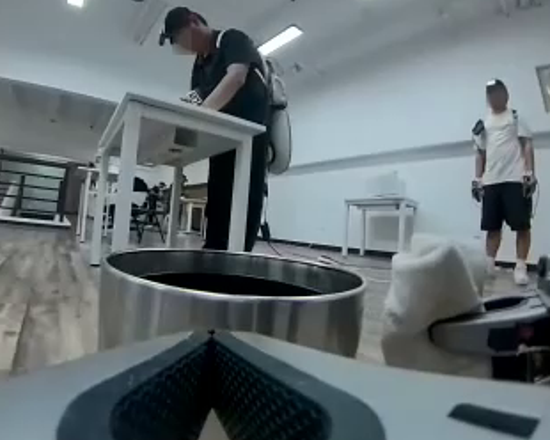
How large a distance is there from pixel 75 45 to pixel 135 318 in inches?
191.68

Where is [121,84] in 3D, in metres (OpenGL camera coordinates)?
(-2.409, 2.251, -3.559)

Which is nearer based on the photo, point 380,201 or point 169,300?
point 169,300

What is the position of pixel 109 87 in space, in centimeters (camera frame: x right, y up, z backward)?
(-254.6, 213.9, -340.9)

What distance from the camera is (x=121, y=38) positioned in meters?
3.43

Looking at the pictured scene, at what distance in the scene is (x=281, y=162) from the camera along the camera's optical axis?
62.89 inches

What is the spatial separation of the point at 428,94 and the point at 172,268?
4.30 metres

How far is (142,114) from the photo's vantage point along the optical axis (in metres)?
0.80

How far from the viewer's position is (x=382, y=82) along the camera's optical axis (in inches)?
154.85

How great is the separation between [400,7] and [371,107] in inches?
59.96

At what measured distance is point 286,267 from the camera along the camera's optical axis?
0.34m

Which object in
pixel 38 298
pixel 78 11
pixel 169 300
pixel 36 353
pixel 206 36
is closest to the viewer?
pixel 169 300

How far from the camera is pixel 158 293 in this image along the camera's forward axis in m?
0.13

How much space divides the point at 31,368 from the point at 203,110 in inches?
36.56

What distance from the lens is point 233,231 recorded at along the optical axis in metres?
1.11

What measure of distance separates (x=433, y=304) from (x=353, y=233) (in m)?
4.03

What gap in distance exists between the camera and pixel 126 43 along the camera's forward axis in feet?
11.52

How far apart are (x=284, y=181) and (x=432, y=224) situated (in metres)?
2.70

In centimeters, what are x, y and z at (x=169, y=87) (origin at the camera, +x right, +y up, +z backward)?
(-182.5, 242.4, -424.7)

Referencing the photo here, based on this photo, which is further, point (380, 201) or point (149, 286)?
point (380, 201)

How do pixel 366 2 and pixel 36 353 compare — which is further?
pixel 366 2

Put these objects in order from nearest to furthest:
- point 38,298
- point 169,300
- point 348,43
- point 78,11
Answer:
point 169,300 < point 38,298 < point 78,11 < point 348,43

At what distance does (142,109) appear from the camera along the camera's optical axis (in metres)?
0.80
